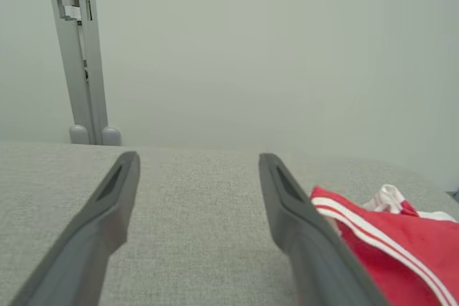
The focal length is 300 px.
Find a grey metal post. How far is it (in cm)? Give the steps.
Pixel: (76, 33)
Opposite edges: (56, 34), (98, 28)
Span in pixels = sqrt((98 - 56)^2 + (34 - 28)^2) = 42 px
True span ≈ 8.2 cm
Distance from the camera = focal length * true span / span in pixels = 300 * 8.2 / 42 = 58.6 cm
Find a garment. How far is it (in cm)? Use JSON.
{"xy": [433, 279], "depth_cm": 16.2}
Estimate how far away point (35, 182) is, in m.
0.315
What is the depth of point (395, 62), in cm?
62.4
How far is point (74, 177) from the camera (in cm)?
32.7
